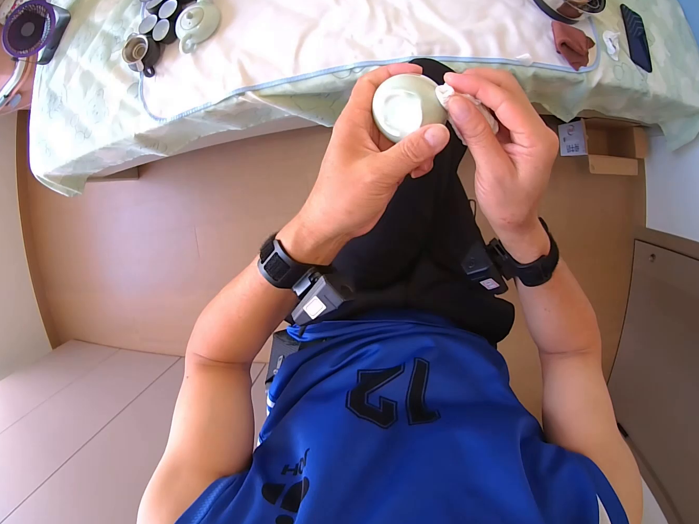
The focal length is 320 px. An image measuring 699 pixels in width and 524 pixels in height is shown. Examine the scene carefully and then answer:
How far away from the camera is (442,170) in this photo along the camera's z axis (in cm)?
42.9

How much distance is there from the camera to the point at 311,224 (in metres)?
0.26

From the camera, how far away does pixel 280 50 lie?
0.45 meters

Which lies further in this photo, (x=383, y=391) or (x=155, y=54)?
(x=155, y=54)

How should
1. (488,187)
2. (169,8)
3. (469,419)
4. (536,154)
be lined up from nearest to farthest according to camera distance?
(536,154) < (488,187) < (469,419) < (169,8)

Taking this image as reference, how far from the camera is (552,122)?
0.92 metres

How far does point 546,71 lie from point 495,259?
42.6 cm

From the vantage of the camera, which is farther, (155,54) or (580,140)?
(580,140)

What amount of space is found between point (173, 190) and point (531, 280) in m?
1.17

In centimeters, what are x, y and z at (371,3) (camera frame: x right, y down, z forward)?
(4.9, -43.2, 41.4)

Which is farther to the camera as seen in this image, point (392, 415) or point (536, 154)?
point (392, 415)

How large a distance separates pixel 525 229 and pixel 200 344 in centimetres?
35.4

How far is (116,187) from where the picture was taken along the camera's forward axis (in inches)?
42.61

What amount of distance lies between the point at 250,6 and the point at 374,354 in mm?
605

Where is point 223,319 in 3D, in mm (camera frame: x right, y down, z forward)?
(-133, 62, 321)

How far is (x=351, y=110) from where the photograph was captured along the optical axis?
235 mm

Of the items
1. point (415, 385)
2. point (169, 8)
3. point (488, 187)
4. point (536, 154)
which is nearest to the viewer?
point (536, 154)

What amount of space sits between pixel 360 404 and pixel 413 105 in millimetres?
260

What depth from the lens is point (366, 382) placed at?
308 millimetres

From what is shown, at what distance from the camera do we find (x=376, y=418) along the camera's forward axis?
28.1 centimetres

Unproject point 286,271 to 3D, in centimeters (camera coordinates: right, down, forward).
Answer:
(-5.5, 0.9, 28.0)

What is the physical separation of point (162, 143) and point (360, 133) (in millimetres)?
572

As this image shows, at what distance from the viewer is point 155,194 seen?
3.492 ft
